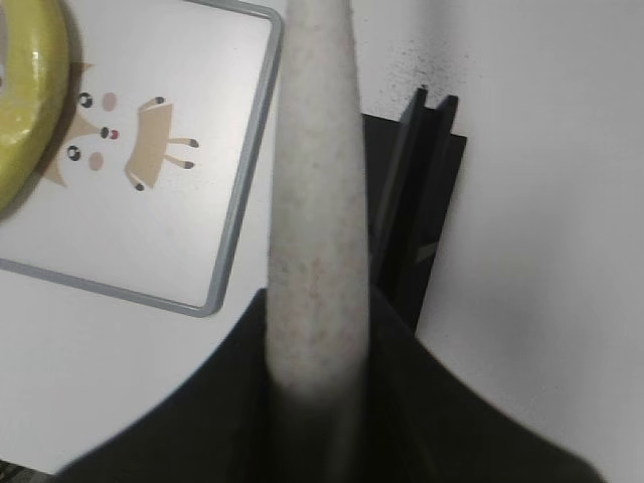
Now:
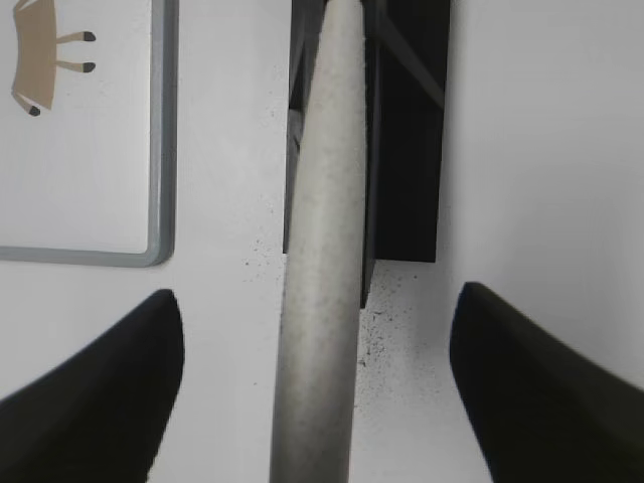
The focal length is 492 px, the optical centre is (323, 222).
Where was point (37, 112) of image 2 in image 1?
[142, 188]
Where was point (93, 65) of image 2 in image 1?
[192, 165]
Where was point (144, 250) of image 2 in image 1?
[201, 304]
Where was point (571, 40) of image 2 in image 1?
[531, 224]
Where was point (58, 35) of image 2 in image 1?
[170, 137]
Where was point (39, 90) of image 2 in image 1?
[146, 172]
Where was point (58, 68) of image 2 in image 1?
[165, 161]
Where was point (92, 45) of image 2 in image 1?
[195, 150]
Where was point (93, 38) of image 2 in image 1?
[196, 145]
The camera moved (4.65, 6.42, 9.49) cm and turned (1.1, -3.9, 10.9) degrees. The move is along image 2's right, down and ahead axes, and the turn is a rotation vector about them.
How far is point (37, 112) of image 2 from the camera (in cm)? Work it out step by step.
Match in image 1: (142, 188)
Lens distortion: small
Corrected for the turn = (142, 188) rotated by (-1.1, 3.9, -10.9) degrees = (177, 229)
Shift in x = 177 − 37 = 140 px
Pixels from centre = 177 − 323 = -146 px
Depth = (focal length × move right − pixels from centre × move ahead) ÷ shift = (492 × 4.65 − (-146) × 9.49) ÷ 140 = (2287.8 − (-1385.54)) ÷ 140 = 3673.34 ÷ 140 = 26.2 cm
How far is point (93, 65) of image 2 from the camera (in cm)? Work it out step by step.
Match in image 1: (192, 165)
Lens distortion: small
Corrected for the turn = (192, 165) rotated by (-1.1, 3.9, -10.9) degrees = (220, 198)
Shift in y = 198 − 65 = 133 px
Pixels from centre = 198 − 222 = -24 px
Depth = (focal length × move down − pixels from centre × move ahead) ÷ shift = (492 × 6.42 − (-24) × 9.49) ÷ 133 = (3158.64 − (-227.76)) ÷ 133 = 3386.4 ÷ 133 = 25.5 cm
